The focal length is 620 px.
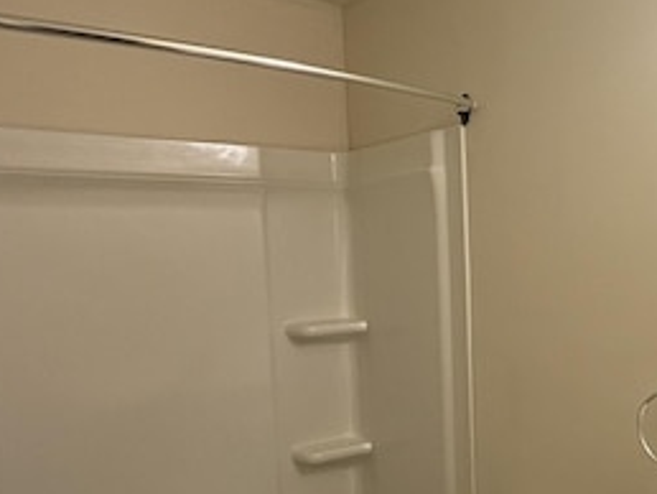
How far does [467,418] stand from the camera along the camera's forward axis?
1798 millimetres

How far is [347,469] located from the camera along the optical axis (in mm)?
2366

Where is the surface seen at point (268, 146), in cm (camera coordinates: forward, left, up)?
(232, 16, 34)

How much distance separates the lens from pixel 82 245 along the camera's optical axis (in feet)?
6.82

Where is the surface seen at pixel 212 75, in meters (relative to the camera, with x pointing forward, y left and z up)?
(2.29, 0.32, 0.55)

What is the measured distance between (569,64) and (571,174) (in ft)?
0.83

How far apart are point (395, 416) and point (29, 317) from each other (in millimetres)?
1088

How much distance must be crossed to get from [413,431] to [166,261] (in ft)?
3.09

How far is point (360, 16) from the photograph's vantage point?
2336mm

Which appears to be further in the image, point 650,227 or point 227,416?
point 227,416

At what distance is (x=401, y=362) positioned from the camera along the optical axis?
6.89 ft

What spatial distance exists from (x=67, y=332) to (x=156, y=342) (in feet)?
0.75

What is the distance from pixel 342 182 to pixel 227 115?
16.9 inches

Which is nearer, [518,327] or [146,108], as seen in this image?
[518,327]

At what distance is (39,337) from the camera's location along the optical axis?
6.65 ft

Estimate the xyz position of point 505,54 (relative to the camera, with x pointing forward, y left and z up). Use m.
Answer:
(1.60, -0.48, 0.50)

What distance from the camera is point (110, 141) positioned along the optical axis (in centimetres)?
208

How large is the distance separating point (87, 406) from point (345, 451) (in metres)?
0.81

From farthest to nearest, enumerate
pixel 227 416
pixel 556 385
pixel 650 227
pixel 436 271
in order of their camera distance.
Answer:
pixel 227 416 > pixel 436 271 > pixel 556 385 > pixel 650 227

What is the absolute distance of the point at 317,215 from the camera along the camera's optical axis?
2.37 metres

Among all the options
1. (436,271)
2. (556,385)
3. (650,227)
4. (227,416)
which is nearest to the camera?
(650,227)

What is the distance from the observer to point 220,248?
223 centimetres
